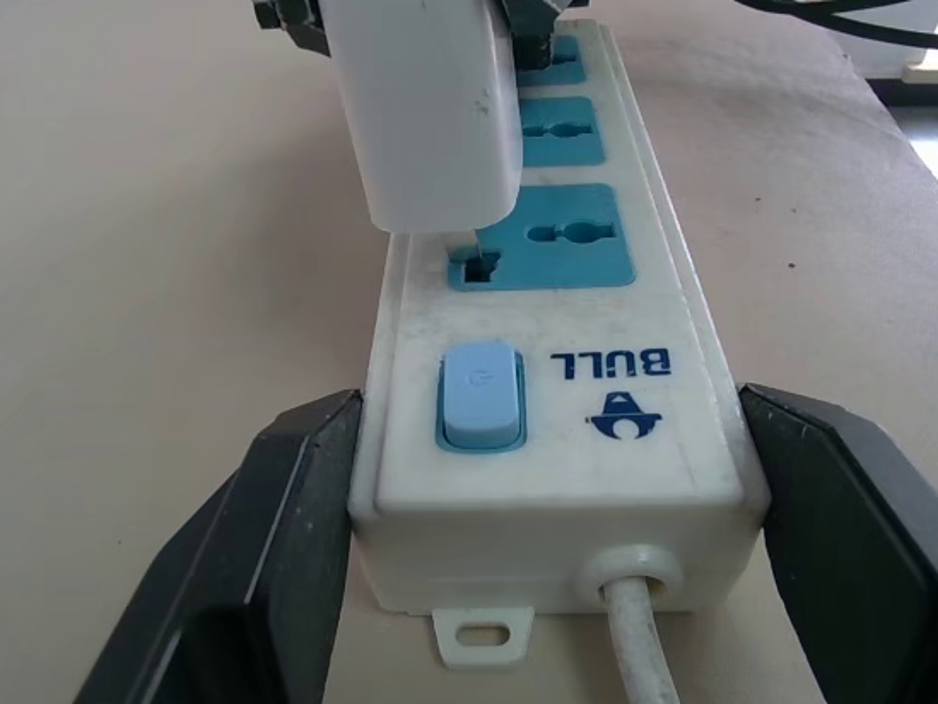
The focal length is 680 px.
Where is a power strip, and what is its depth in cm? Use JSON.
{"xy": [631, 479], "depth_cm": 9.0}
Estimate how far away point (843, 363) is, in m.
0.145
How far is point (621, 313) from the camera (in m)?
0.113
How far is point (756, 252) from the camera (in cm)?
17.1
